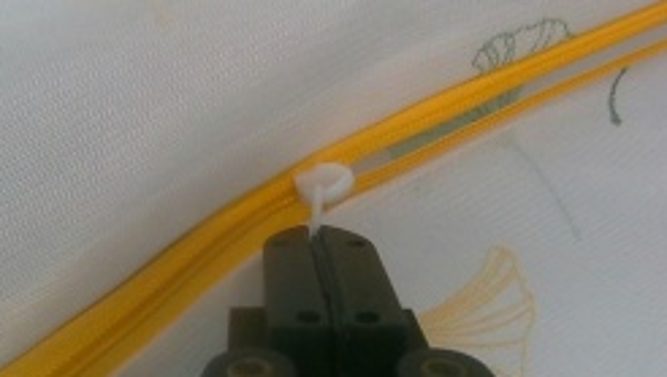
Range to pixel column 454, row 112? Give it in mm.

Approx. 152 millimeters.

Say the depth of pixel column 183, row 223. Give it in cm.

Approx. 10.6 centimeters.

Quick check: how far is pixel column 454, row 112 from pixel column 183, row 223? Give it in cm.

Approx. 7.7 centimeters.

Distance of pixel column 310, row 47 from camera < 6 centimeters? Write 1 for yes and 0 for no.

0

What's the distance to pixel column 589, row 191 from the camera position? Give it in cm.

Approx. 16.9 centimeters.

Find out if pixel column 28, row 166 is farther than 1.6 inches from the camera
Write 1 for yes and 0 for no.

1

